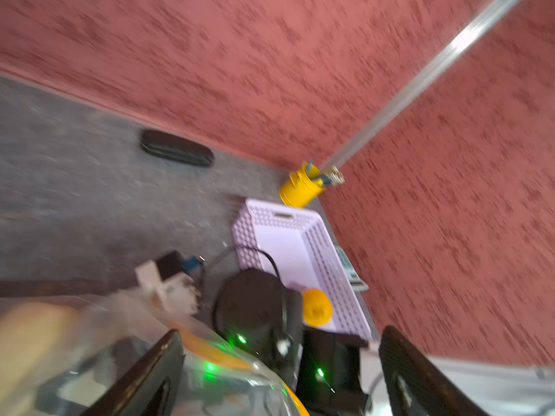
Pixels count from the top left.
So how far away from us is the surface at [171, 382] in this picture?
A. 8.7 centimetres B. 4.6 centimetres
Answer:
A.
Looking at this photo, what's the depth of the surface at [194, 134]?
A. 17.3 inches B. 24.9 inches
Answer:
B.
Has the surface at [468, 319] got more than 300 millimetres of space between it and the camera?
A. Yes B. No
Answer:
A.
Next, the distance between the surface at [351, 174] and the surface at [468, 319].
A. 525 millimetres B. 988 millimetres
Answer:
A.
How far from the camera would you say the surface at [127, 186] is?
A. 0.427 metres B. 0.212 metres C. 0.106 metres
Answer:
A.
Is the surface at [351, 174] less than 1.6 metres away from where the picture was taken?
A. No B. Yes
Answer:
B.
